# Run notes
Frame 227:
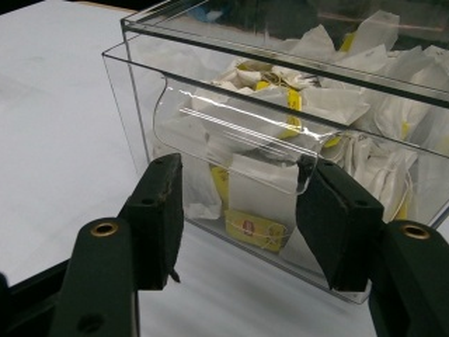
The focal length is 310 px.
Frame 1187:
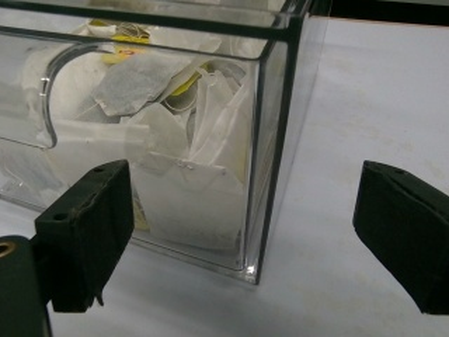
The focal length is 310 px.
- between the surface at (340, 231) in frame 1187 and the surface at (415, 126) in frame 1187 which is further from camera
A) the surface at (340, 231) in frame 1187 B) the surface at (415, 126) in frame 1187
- B
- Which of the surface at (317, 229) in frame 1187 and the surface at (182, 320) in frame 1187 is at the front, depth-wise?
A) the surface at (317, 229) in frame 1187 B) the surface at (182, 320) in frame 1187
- B
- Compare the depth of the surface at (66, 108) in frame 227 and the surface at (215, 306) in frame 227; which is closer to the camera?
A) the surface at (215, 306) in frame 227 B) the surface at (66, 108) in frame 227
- A
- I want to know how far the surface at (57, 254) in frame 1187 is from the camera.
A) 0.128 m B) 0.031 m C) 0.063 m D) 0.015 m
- C
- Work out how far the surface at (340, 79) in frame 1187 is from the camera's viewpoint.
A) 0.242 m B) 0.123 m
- A
